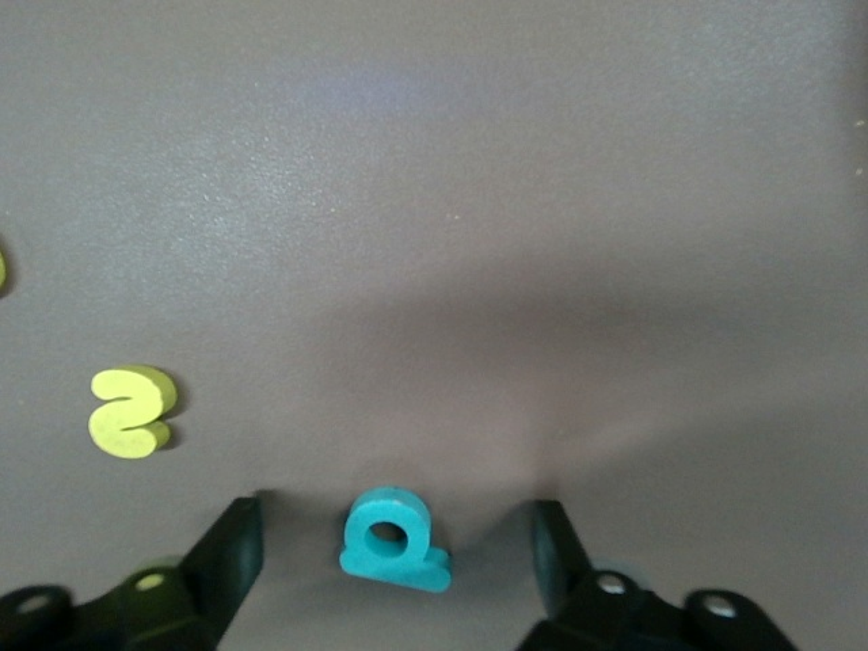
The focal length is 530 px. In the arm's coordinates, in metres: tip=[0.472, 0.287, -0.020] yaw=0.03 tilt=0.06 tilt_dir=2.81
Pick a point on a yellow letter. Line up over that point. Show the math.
Yellow letter: at (125, 430)
Where the gripper would land: (402, 518)
Gap right in the image ≈ -0.072 m
Gap up in the image ≈ 0.035 m
Image right, in the arm's axes = (cos(yaw), sin(yaw)) = (cos(0.03), sin(0.03)) = (1.000, 0.030)
Image up, in the arm's axes = (-sin(yaw), cos(yaw)) = (-0.030, 1.000)
Move = gap right · image right + gap up · image up = -0.072 · (1.000, 0.030) + 0.035 · (-0.030, 1.000) = (-0.073, 0.033) m
Target = tip + move = (0.472, 0.287) + (-0.073, 0.033) = (0.399, 0.320) m
Length of the move = √((-0.073)² + 0.033²) = 0.080 m
Lined up before the move (within 0.02 m)? 0.080 ≥ 0.02, so no
